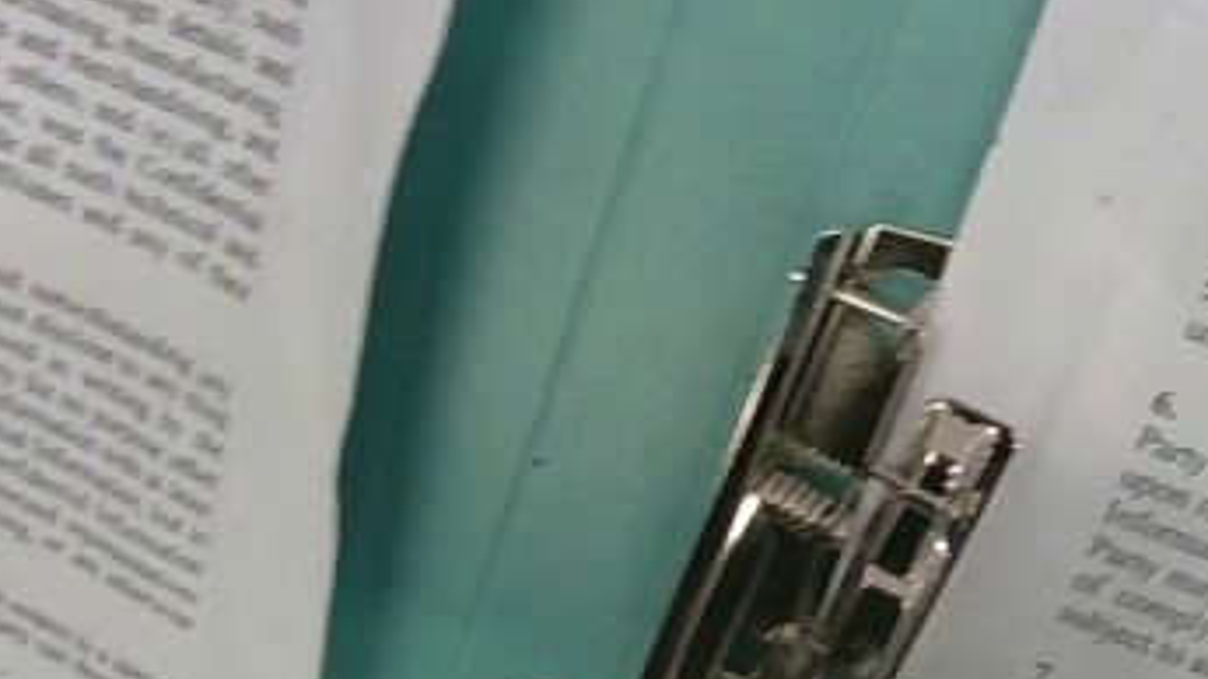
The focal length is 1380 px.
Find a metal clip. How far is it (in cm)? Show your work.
Pixel: (807, 582)
Edge pixels: (694, 563), (909, 649)
Size in pixels = √((909 - 694)² + (649 - 563)²) = 232 px
True size ≈ 2.7 cm
Distance from the camera = focal length × true size / size in pixels = 1380 × 2.7 / 232 = 16.1 cm
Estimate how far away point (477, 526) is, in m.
0.173
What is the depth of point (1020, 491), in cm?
15.6
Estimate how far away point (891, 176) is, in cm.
14.6
